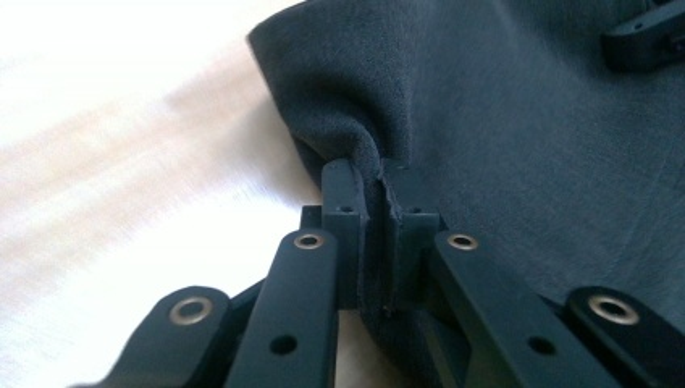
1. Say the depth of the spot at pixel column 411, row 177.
9.9 cm.
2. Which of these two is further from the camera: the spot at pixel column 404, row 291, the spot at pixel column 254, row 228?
The spot at pixel column 254, row 228.
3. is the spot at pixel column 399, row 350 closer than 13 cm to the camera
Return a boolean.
True
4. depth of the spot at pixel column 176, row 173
11.5 cm.
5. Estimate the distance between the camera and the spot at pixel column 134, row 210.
10.8 cm.
